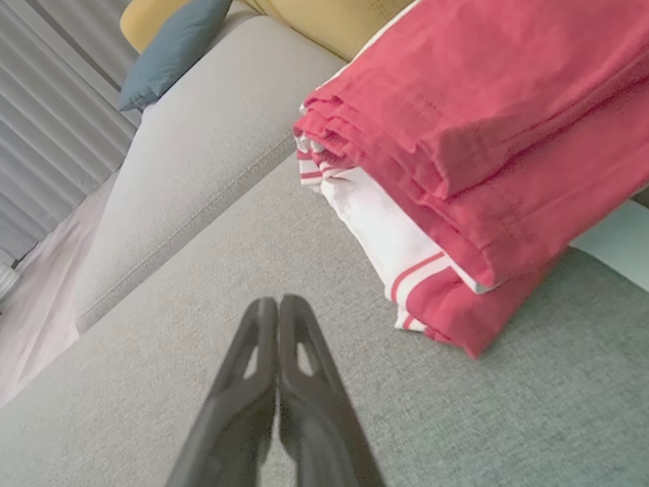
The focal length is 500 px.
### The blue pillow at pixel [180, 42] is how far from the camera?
The camera is 1638 mm from the blue pillow at pixel [180, 42].

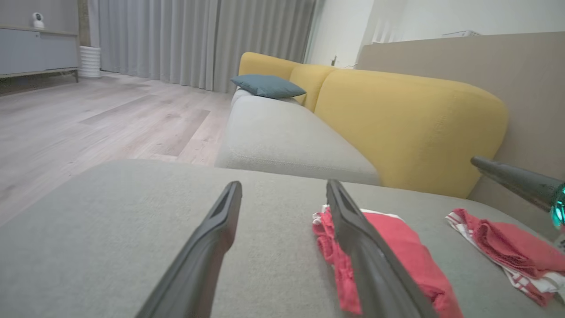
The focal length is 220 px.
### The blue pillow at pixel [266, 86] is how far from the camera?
The camera is 1665 mm from the blue pillow at pixel [266, 86].

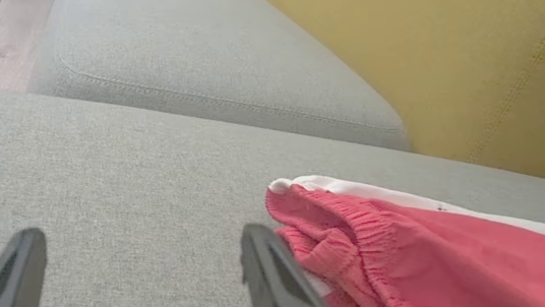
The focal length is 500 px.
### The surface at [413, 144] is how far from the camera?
The camera is 877 mm from the surface at [413, 144].

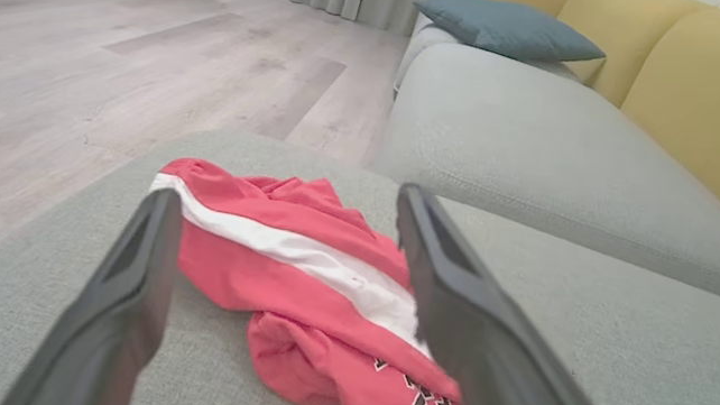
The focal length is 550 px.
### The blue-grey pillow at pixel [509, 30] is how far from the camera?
The camera is 1765 mm from the blue-grey pillow at pixel [509, 30].

